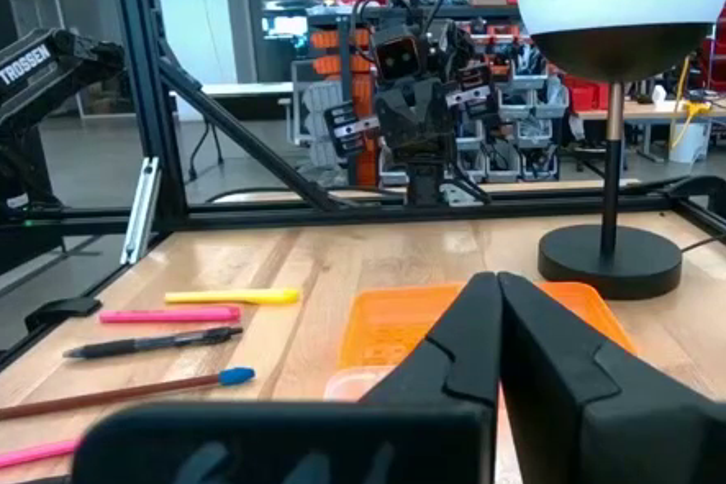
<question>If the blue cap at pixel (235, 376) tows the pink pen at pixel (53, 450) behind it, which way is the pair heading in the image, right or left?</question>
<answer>Right.</answer>
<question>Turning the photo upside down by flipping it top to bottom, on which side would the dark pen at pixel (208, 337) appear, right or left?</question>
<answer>Left.</answer>
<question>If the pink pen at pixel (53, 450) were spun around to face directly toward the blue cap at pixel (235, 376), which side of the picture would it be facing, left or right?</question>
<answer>Right.</answer>
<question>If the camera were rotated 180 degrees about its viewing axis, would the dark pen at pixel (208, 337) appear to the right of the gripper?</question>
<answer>Yes.</answer>
